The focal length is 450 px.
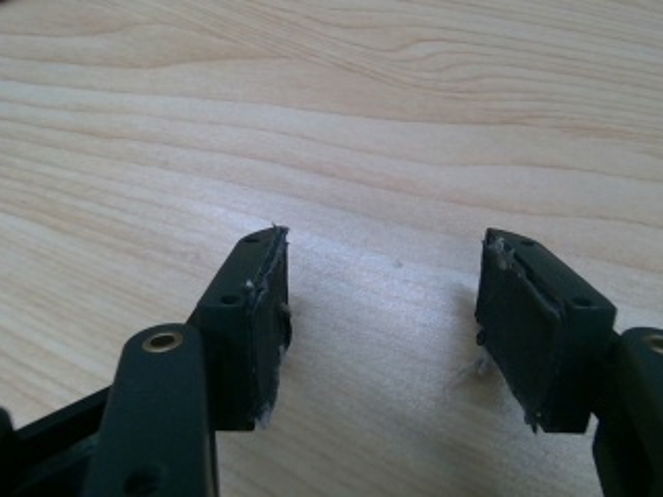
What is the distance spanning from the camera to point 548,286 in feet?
0.233

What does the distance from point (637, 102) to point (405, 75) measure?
77 mm

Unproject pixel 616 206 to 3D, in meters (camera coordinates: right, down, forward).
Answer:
(0.082, -0.012, 0.126)

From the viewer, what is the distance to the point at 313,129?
5.56 inches

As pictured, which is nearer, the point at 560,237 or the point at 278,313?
the point at 278,313

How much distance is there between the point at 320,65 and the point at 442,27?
0.048m

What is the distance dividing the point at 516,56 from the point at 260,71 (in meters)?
0.089

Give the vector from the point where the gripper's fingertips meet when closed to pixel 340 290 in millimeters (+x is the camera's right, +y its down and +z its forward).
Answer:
(-10, 4, 4)

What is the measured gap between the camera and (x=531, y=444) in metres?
0.098

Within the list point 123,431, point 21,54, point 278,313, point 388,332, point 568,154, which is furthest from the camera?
point 21,54

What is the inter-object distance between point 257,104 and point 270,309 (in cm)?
8.8

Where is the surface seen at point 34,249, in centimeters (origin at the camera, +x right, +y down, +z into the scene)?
(-8.1, 0.0, 12.5)

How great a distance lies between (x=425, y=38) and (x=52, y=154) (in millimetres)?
129

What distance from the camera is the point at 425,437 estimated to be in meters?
0.099

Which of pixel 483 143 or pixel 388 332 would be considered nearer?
pixel 388 332

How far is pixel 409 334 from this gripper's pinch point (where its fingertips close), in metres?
0.016

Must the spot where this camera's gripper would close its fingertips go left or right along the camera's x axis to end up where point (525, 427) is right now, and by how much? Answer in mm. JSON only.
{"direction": "right", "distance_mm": 31}

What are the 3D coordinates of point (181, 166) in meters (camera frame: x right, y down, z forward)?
(-0.045, -0.024, 0.136)

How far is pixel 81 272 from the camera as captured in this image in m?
0.121

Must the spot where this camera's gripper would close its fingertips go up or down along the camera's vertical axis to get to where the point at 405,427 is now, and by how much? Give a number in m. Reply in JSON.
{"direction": "down", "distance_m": 0.034}

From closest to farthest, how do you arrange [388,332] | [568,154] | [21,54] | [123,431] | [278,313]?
[123,431] < [278,313] < [388,332] < [568,154] < [21,54]

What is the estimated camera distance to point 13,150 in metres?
0.141

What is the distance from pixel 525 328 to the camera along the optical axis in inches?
2.98

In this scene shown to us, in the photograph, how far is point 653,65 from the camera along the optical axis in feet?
0.495

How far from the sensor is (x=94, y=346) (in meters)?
0.111

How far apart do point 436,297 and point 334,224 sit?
0.034 meters
